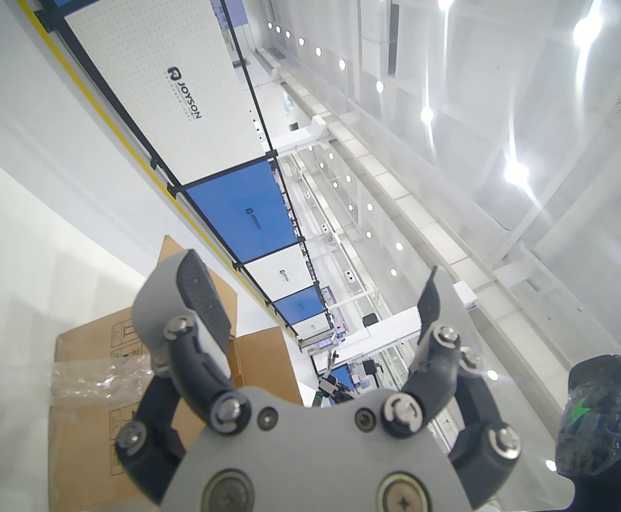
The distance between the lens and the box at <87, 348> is 0.31m.
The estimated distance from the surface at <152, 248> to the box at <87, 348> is 1.71m.
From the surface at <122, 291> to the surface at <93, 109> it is 2.00m.
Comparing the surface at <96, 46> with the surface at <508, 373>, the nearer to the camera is the surface at <96, 46>.
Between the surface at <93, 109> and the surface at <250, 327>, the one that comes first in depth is the surface at <93, 109>.
